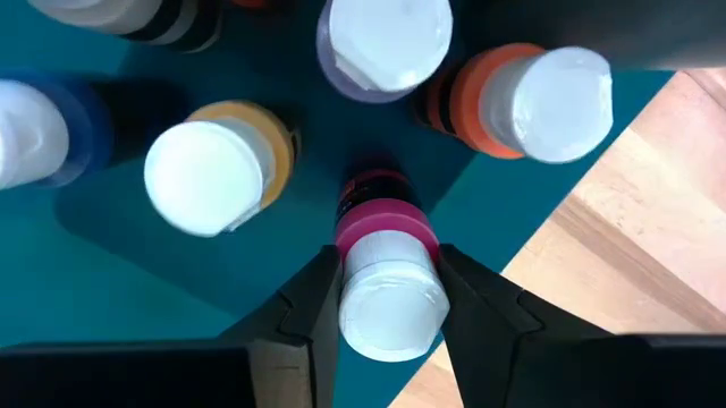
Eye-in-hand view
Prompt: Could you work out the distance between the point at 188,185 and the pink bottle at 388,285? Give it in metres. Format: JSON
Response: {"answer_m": 0.051}

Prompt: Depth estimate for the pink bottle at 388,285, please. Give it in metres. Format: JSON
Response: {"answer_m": 0.086}

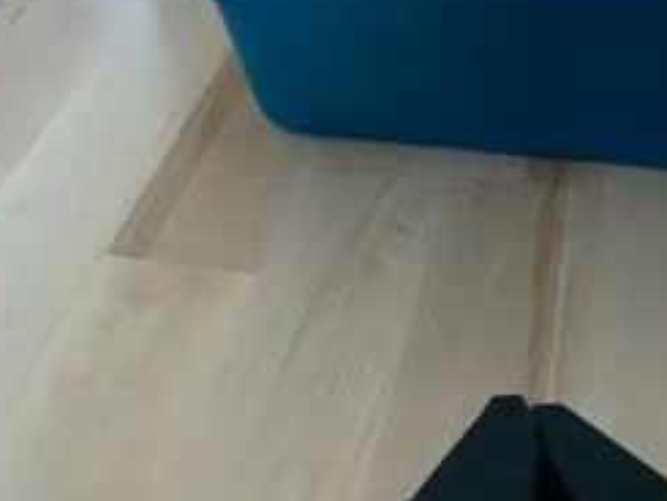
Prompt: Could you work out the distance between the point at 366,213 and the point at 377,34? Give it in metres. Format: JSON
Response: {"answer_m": 0.049}

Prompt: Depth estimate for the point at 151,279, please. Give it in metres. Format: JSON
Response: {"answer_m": 0.245}

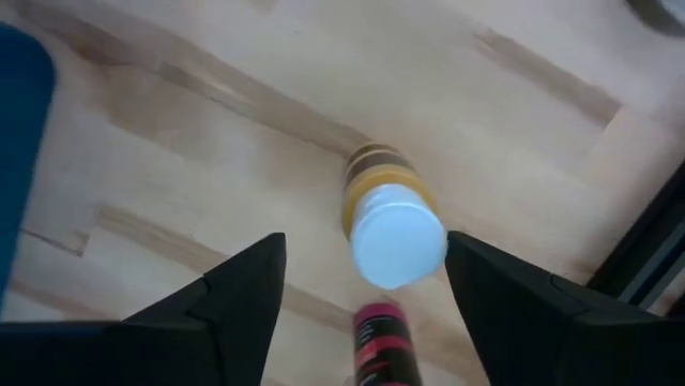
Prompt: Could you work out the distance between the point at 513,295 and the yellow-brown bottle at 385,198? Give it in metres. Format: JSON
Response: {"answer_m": 0.041}

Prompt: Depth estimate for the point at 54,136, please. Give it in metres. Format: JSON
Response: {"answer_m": 0.194}

